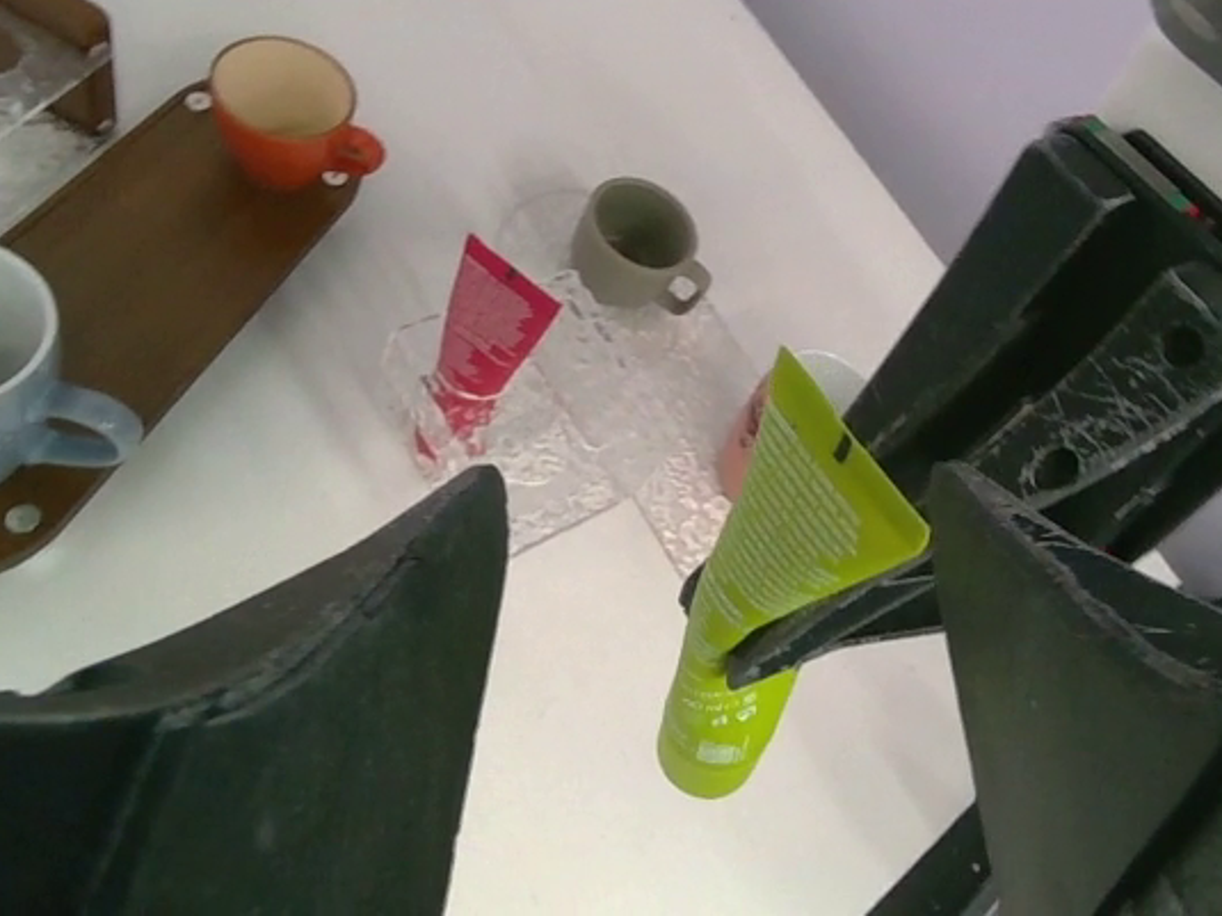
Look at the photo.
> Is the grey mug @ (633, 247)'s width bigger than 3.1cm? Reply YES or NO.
YES.
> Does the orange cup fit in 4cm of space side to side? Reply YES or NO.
NO.
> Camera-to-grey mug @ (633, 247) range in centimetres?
59.0
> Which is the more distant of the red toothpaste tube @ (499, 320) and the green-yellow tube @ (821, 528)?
red toothpaste tube
